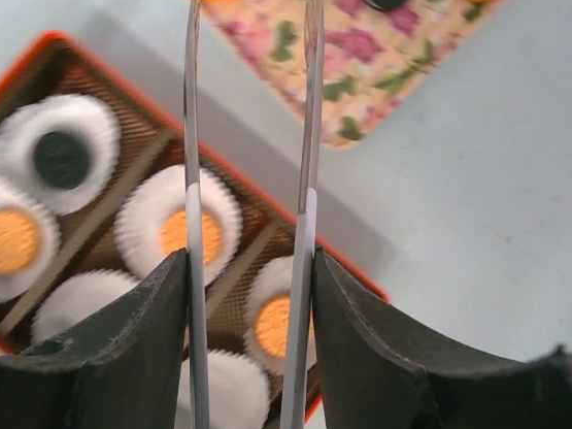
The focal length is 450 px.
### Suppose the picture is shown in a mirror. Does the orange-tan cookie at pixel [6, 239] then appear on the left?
No

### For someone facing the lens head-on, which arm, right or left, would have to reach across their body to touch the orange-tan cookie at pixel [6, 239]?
Left

